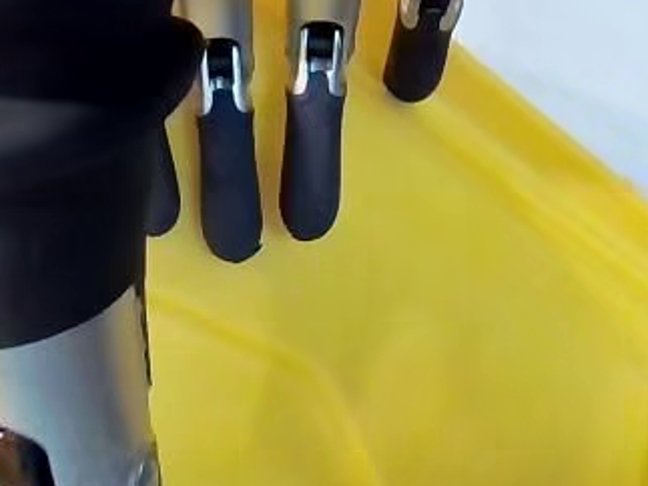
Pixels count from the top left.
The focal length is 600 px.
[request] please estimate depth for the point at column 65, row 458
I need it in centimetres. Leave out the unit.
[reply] 6.4
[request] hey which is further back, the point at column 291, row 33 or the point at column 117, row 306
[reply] point at column 291, row 33
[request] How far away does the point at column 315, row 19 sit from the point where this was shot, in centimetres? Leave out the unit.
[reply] 13.4
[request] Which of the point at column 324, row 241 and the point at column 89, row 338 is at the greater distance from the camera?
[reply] point at column 324, row 241
